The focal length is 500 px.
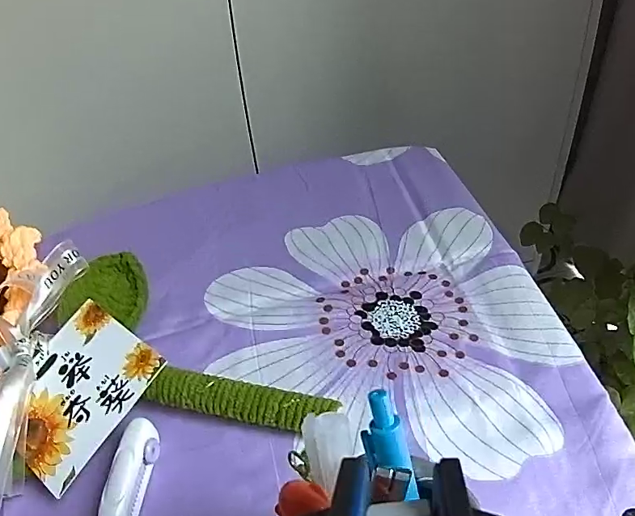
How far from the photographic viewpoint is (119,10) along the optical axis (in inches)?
19.85

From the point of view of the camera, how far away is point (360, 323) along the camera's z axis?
32.7 cm

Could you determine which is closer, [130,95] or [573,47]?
[130,95]

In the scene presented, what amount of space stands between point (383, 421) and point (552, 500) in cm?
17.0

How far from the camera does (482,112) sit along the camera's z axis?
2.379ft

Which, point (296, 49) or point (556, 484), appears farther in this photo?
point (296, 49)

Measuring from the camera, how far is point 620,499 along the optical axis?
8.36 inches

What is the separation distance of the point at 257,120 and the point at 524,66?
40.3 cm

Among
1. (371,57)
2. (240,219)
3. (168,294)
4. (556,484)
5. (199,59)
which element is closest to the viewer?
(556,484)

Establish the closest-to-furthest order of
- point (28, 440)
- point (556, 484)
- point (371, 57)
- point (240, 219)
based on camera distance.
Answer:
point (556, 484) < point (28, 440) < point (240, 219) < point (371, 57)

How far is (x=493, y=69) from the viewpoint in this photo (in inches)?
26.59

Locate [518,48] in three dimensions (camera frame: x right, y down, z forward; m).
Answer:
(0.282, -0.327, 0.657)

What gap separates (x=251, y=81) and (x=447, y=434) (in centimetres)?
51.3

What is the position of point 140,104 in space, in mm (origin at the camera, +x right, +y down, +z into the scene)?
(-232, -203, 595)

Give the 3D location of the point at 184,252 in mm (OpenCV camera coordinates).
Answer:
(-111, -7, 404)

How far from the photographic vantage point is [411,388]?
0.286m

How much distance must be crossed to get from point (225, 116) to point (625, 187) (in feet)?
2.135

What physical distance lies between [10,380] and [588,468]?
1.147 ft

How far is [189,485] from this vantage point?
10.08 inches

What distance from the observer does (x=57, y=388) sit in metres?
0.280

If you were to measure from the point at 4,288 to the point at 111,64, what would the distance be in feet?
1.105

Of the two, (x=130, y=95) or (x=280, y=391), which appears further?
(x=130, y=95)

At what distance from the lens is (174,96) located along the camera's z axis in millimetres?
602
